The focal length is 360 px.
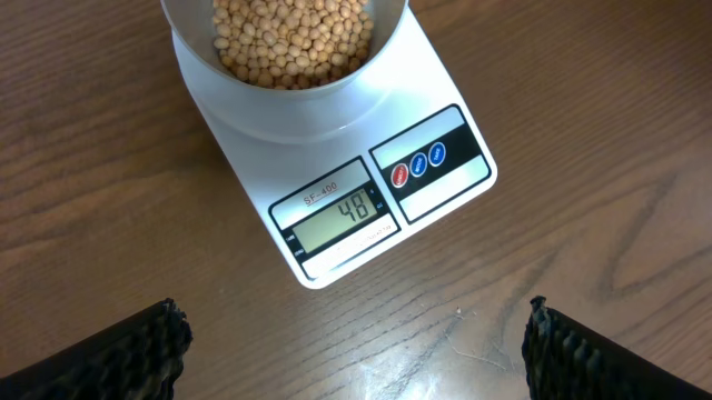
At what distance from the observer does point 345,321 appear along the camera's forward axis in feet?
0.796

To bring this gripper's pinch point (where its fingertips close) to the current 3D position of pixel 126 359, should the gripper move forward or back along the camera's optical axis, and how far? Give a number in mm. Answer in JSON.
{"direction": "back", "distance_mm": 20}

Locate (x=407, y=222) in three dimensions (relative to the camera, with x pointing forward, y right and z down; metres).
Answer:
(0.236, 0.032, 0.014)

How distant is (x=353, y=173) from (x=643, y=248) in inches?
8.81

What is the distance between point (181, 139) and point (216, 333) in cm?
13.1

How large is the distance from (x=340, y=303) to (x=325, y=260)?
0.036 m

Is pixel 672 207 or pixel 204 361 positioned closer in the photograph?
pixel 204 361

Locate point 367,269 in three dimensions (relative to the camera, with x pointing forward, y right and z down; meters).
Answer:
(0.247, 0.006, 0.047)

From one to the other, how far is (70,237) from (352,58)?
0.212 meters

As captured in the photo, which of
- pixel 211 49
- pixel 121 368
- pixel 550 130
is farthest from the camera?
pixel 550 130

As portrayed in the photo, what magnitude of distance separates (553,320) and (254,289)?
194 mm

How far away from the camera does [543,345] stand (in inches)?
3.53

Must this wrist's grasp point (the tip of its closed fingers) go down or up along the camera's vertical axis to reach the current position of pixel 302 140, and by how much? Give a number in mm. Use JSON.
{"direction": "up", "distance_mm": 68}

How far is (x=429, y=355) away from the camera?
0.246m

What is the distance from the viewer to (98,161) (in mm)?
236

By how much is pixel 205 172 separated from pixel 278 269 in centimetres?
8.2

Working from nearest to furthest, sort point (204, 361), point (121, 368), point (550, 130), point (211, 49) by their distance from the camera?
point (121, 368), point (211, 49), point (204, 361), point (550, 130)

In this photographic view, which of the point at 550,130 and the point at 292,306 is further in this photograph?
the point at 550,130

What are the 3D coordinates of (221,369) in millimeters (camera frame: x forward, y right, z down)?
(234, -89, 110)

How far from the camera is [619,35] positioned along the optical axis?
0.277 metres

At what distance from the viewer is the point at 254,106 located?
0.189m

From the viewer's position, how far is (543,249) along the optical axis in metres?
0.258

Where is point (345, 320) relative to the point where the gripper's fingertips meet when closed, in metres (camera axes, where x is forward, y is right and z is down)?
(0.147, -0.008, 0.047)

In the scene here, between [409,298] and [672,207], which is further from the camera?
[672,207]

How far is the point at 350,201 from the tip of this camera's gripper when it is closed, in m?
0.139

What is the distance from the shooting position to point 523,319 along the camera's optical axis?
0.253 metres

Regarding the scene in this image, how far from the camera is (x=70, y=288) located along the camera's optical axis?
22.9 centimetres
